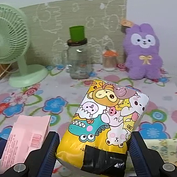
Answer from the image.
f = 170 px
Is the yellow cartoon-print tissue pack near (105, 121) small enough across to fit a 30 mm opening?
Nope
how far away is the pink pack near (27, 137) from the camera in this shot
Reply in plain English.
The camera is 134 mm from the pink pack near (27, 137).
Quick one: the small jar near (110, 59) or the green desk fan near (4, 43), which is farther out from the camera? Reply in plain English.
Probably the small jar.
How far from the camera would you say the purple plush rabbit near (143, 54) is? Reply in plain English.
I'd say 542 mm.
